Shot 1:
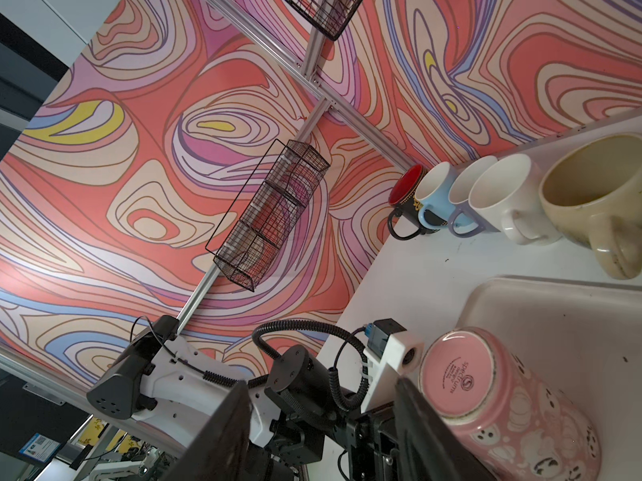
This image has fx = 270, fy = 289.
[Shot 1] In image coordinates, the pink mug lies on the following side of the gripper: right.
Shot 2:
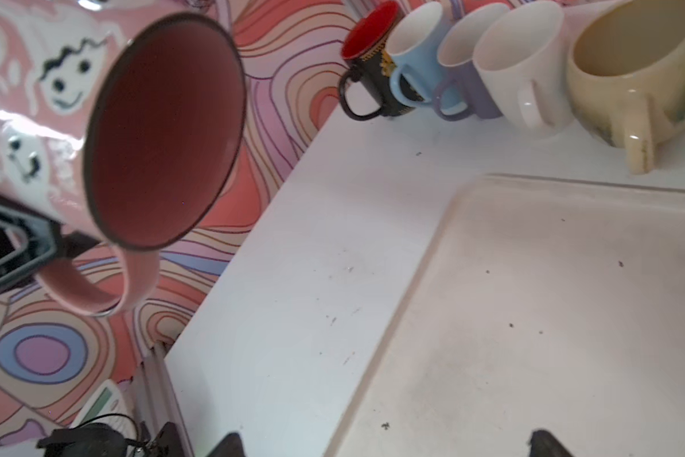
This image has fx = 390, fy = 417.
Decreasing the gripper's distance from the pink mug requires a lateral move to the left.
